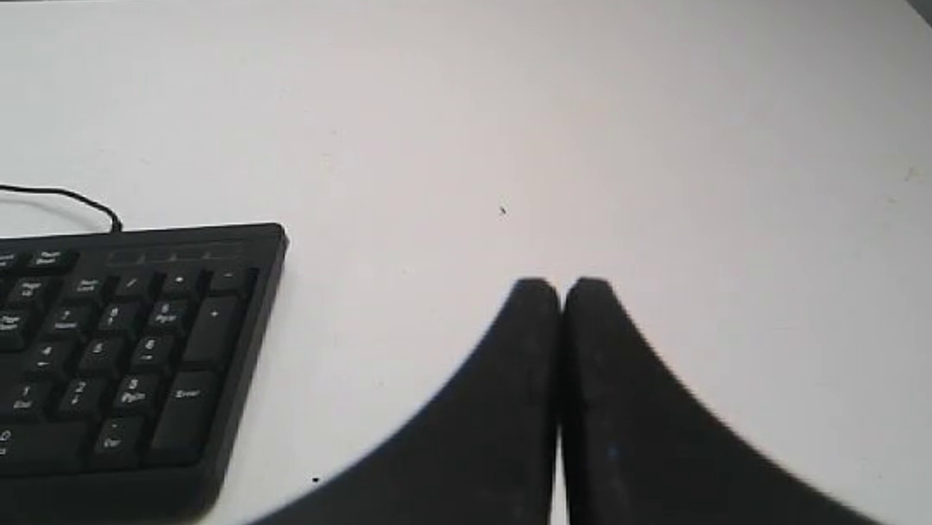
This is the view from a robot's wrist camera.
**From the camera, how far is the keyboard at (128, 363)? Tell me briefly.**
The camera is 323mm from the keyboard at (128, 363).

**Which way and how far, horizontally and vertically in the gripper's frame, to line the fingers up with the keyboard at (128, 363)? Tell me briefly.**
It's 159mm to the left and 116mm down.

